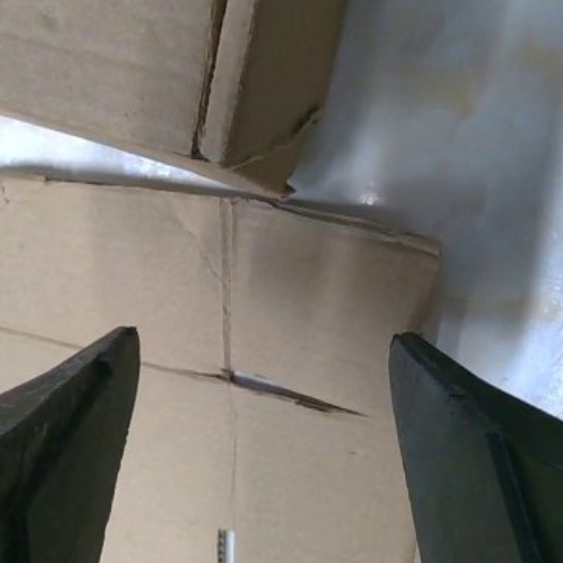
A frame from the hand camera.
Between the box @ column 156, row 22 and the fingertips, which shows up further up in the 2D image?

the box @ column 156, row 22

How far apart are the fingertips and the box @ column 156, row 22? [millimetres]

81 mm

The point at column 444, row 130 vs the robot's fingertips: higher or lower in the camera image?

higher

